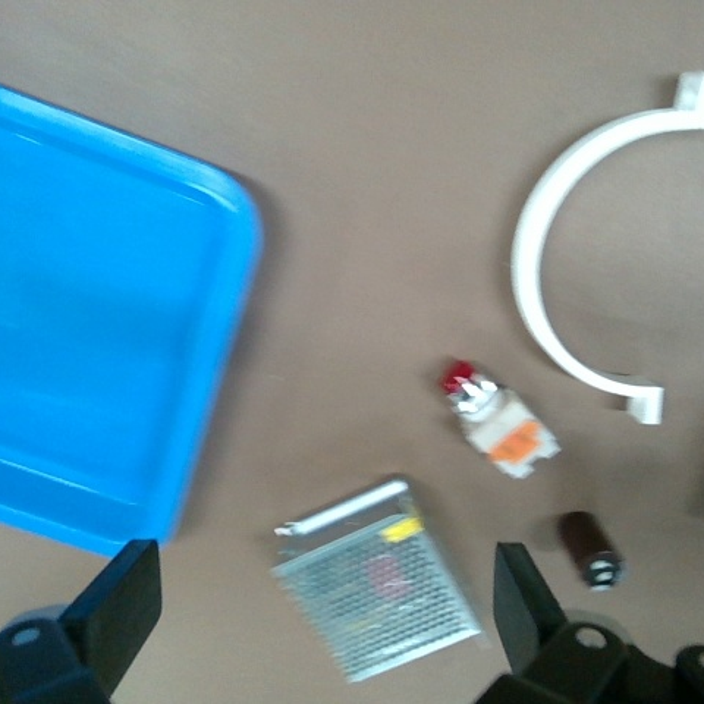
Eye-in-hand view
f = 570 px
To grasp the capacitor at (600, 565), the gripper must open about 0.026 meters.
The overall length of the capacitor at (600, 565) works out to 0.052 meters.
